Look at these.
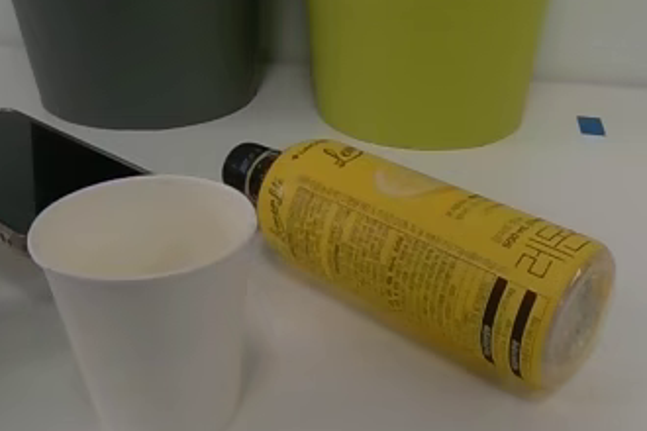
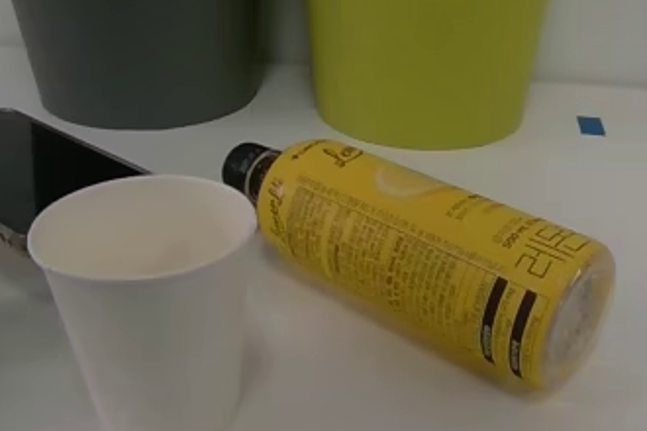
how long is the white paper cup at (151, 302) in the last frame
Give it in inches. 4.0
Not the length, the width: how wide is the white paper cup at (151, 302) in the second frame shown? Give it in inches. 2.5
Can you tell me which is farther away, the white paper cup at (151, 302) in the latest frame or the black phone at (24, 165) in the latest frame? black phone
